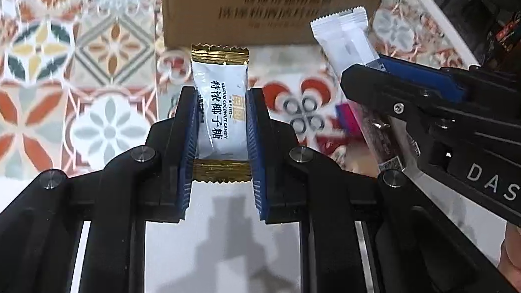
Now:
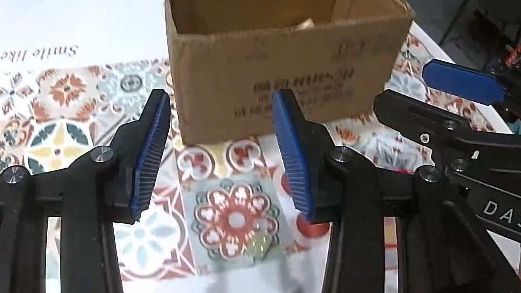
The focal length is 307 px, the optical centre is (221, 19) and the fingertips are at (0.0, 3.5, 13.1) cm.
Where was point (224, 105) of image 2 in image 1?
[210, 0]
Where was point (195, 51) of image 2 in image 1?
out of view
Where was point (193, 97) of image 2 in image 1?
out of view
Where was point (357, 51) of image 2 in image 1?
out of view
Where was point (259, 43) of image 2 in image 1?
out of view
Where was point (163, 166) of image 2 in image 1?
[142, 68]
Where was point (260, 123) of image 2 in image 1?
[244, 30]
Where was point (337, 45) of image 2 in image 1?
out of view
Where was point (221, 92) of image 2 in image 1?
out of view
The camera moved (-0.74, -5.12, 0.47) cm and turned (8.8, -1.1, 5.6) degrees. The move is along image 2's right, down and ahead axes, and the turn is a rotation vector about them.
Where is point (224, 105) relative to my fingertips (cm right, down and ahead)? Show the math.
In image 1: (210, 0)
Lens distortion: small
Without the rotation = (210, 0) rotated by (-8.8, 1.1, -5.6) degrees = (216, 48)
Shift in y = 48 - 105 = -57 px
Pixels from centre = 48 - 19 = 29 px
Depth = (focal length * move down - pixels from centre * move ahead) / shift = (307 * (-5.12) - 29 * 0.47) / (-57) = (-1571.84 - 13.63) / (-57) = -1585.47 / (-57) = 27.8 cm
Right of the camera: about 0.3 cm
Down from the camera: about 8.0 cm
Offset = (right, down, depth) - fingertips = (0.3, 8.0, 27.8) - (0.0, 3.5, 13.1) = (0.3, 4.5, 14.7) cm
If I closed now, would that point be between the fingertips? no
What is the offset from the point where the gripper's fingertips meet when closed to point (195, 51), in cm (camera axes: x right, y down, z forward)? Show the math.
In image 1: out of view, so can't triangulate
Depth by eye: about 22.7 cm
Right of the camera = (x - centre x) * depth / focal length = (195 - 221) * 22.7 / 307 = -1.9 cm
Down from the camera = (y - centre y) * depth / focal length = (51 - 19) * 22.7 / 307 = 2.4 cm
Offset = (right, down, depth) - fingertips = (-1.9, 2.4, 22.7) - (0.0, 3.5, 13.1) = (-1.9, -1.1, 9.6) cm
If I closed now, would that point be between the fingertips? no
